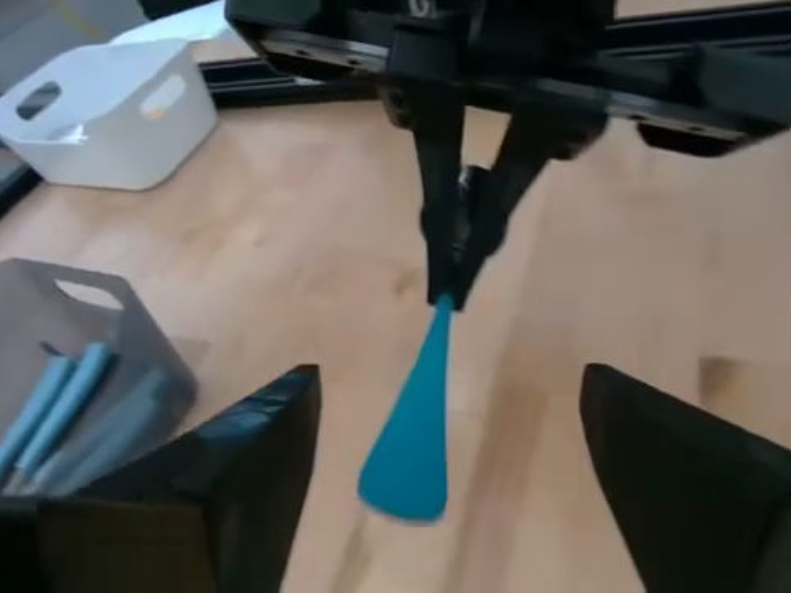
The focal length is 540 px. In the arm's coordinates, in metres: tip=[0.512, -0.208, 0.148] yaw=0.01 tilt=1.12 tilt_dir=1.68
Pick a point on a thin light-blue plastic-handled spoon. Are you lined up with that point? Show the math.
Thin light-blue plastic-handled spoon: at (419, 432)
Going straight down, the gripper lands: below the image
Offset right in the image ≈ -0.009 m
Offset up in the image ≈ 0.003 m
Image right, in the arm's axes = (cos(yaw), sin(yaw)) = (cos(0.01), sin(0.01)) = (1.000, 0.010)
Image up, in the arm's axes = (-sin(yaw), cos(yaw)) = (-0.010, 1.000)
Move = offset right · image right + offset up · image up = -0.009 · (1.000, 0.010) + 0.003 · (-0.010, 1.000) = (-0.009, 0.003) m
Target = tip + move = (0.512, -0.208) + (-0.009, 0.003) = (0.503, -0.205) m
Distance to move = √((-0.009)² + 0.003²) = 0.009 m
Lined up (within 0.02 m)? 0.009 < 0.02, so yes
